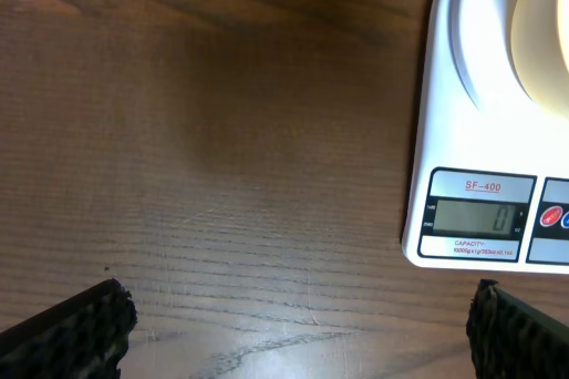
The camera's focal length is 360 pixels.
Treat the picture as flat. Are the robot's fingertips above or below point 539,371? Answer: above
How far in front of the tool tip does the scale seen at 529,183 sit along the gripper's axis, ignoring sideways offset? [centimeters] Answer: 12.1 centimeters
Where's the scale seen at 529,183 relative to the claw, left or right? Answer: right
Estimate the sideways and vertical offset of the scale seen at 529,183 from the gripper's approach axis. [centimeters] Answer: right by 13.6 centimeters, then down by 2.4 centimeters
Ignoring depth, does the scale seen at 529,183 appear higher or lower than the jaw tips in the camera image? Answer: higher
